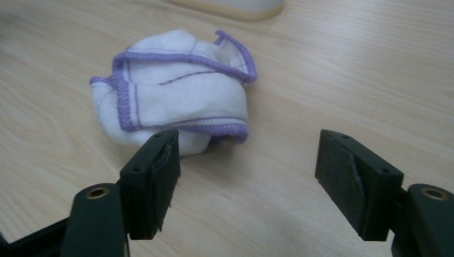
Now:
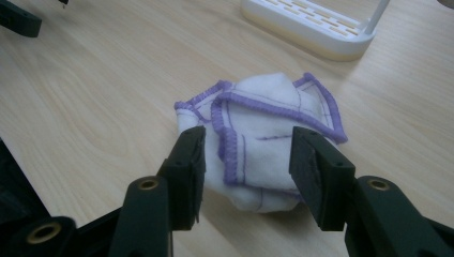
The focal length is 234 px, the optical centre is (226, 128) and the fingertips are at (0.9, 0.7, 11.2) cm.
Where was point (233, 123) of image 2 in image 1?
[132, 78]
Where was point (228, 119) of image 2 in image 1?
[128, 76]
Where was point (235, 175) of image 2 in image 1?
[129, 119]
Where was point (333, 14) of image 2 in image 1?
out of view
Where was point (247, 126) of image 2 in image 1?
[144, 77]
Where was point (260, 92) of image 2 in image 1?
[154, 46]
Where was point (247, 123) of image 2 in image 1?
[144, 75]
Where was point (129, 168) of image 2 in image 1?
[57, 151]
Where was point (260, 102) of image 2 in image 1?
[152, 53]
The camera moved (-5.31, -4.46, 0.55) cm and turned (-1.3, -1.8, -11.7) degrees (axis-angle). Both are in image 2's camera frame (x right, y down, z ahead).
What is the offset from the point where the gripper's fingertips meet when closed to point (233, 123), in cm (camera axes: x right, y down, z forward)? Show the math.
Match in image 1: (132, 78)
Lens distortion: small
Without the rotation = (132, 78) rotated by (1.3, 1.8, 11.7) degrees = (152, 56)
Disparity in x = 152 - 233 = -81 px
Pixels from centre = 152 - 226 = -74 px
Depth = (focal length * move right - pixels from centre * move ahead) / disparity = (234 * (-5.31) - (-74) * 0.55) / (-81) = (-1242.54 - (-40.7)) / (-81) = -1201.84 / (-81) = 14.8 cm
Right of the camera = (x - centre x) * depth / focal length = (233 - 226) * 14.8 / 234 = 0.4 cm
Down from the camera = (y - centre y) * depth / focal length = (123 - 128) * 14.8 / 234 = -0.3 cm
Offset = (right, down, depth) - fingertips = (0.4, -0.3, 14.8) - (0.9, 0.7, 11.2) = (-0.5, -1.0, 3.6) cm
If I closed now, would that point be between the fingertips? no
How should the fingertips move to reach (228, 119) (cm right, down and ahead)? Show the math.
Match in image 1: (128, 76)
Lens distortion: small
Without the rotation = (128, 76) rotated by (1.3, 1.8, 11.7) degrees = (149, 53)
Disparity in x = 149 - 228 = -79 px
Pixels from centre = 149 - 226 = -77 px
Depth = (focal length * move right - pixels from centre * move ahead) / disparity = (234 * (-5.31) - (-77) * 0.55) / (-79) = (-1242.54 - (-42.35)) / (-79) = -1200.19 / (-79) = 15.2 cm
Right of the camera = (x - centre x) * depth / focal length = (228 - 226) * 15.2 / 234 = 0.1 cm
Down from the camera = (y - centre y) * depth / focal length = (119 - 128) * 15.2 / 234 = -0.6 cm
Offset = (right, down, depth) - fingertips = (0.1, -0.6, 15.2) - (0.9, 0.7, 11.2) = (-0.8, -1.3, 4.0) cm
If I closed now, would that point be between the fingertips? no
